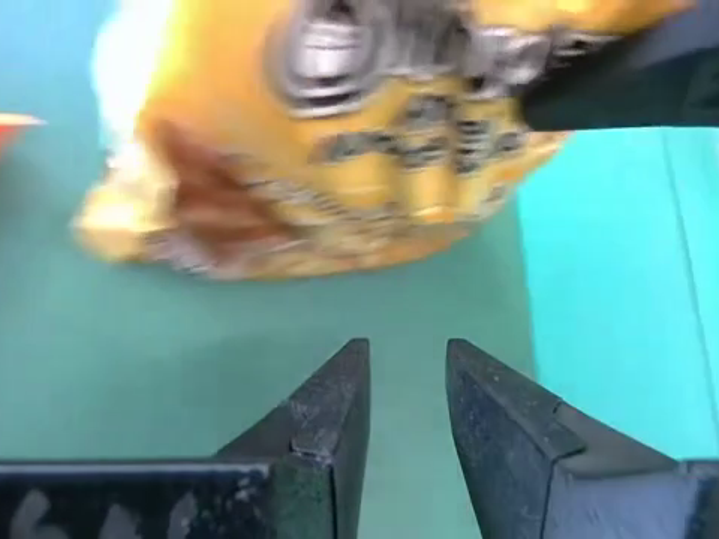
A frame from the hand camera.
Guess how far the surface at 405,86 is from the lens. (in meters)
0.086 meters
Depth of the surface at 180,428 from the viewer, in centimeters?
12.9 centimeters
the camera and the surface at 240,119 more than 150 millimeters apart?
no
